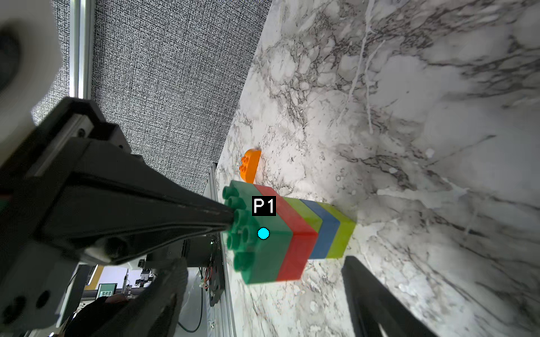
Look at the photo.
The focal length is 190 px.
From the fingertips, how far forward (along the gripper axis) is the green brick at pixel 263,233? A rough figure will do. 0.01 m more.
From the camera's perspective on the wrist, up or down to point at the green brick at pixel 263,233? Move the hand up.
